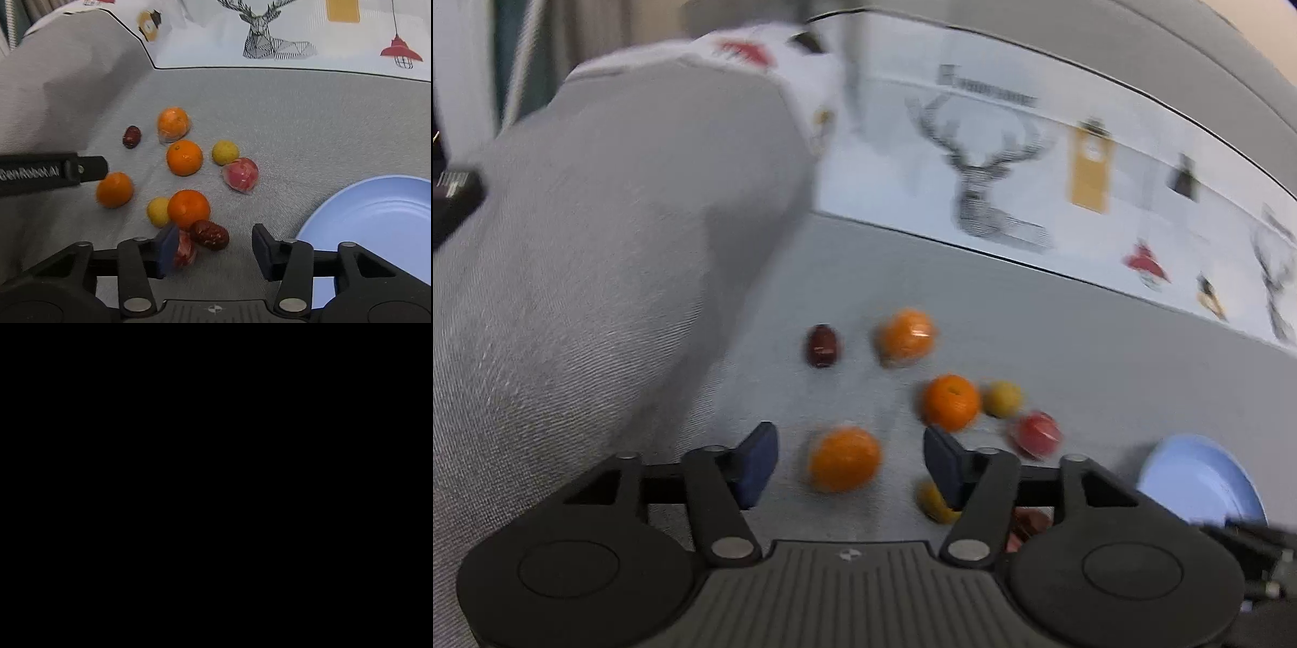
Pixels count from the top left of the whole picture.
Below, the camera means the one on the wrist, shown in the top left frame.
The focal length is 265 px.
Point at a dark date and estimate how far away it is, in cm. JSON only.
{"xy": [210, 234], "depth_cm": 20.6}
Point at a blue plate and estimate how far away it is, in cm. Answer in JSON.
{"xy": [405, 226], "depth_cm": 17.7}
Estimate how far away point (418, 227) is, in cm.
17.2
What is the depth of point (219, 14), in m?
0.456
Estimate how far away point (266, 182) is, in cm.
25.1
